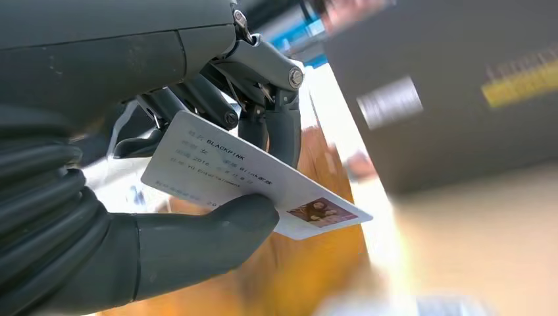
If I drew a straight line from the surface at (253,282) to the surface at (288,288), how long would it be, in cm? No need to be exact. The distance is about 3 cm.
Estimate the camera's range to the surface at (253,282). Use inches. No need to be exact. The camera is 7 in from the surface at (253,282).
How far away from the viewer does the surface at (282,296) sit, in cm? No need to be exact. The surface at (282,296) sits about 18 cm away.
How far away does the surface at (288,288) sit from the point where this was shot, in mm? I'd estimate 186 mm.
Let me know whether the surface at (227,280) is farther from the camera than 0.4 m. nope
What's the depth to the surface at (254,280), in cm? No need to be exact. 17 cm.
